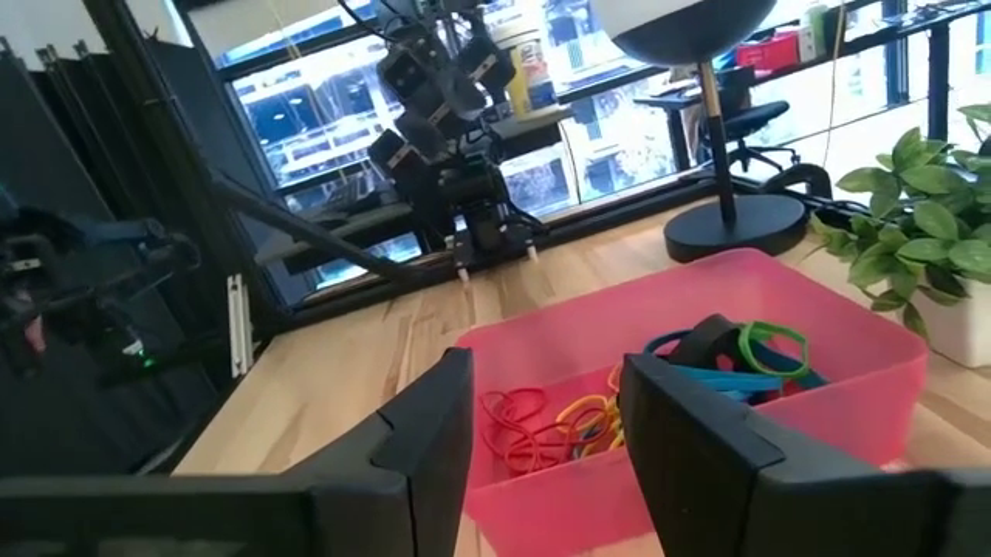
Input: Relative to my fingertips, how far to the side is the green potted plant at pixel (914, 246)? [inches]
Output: 8.5 inches to the right.
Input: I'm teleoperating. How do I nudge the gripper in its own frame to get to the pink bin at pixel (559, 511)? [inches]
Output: 0.7 inches to the right, 5.8 inches down and 4.2 inches forward.
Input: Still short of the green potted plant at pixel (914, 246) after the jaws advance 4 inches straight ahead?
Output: Yep.
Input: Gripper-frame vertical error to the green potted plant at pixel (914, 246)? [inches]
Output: 0.9 inches down.
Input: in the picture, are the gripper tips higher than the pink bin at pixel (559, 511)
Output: Yep.
